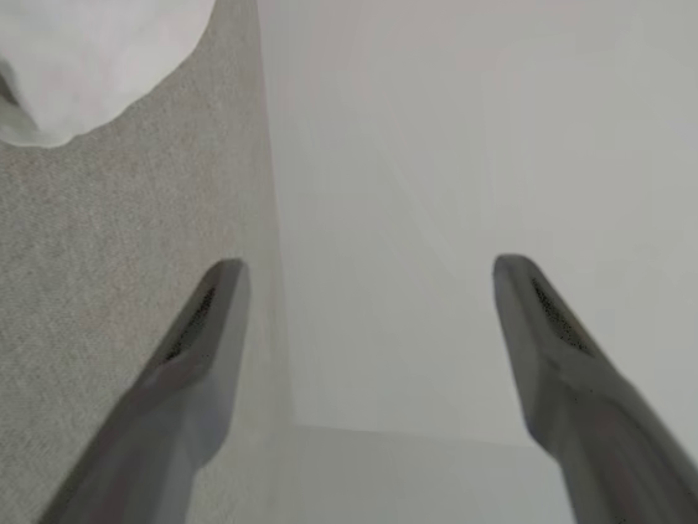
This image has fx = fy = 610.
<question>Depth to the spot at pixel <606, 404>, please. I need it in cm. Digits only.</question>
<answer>7.4</answer>
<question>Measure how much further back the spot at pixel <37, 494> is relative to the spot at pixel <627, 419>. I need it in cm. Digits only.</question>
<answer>13.2</answer>
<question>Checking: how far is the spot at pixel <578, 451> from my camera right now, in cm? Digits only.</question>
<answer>7.4</answer>
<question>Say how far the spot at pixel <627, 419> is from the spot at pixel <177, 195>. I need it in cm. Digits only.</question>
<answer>22.2</answer>
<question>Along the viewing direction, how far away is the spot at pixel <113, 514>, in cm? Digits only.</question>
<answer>6.7</answer>
